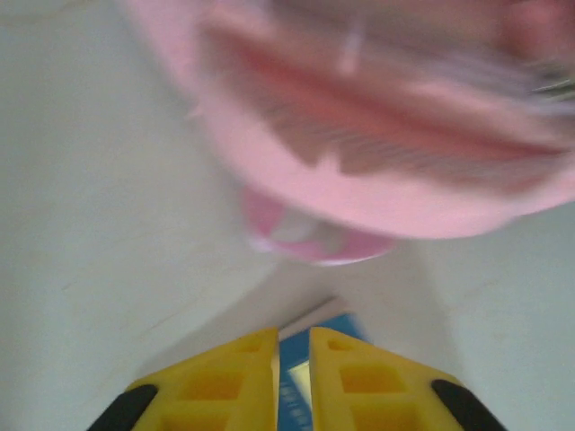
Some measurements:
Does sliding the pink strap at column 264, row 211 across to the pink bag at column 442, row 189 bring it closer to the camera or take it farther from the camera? Closer
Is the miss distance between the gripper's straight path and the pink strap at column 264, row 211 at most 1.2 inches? Yes
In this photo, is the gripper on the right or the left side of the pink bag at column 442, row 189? Left
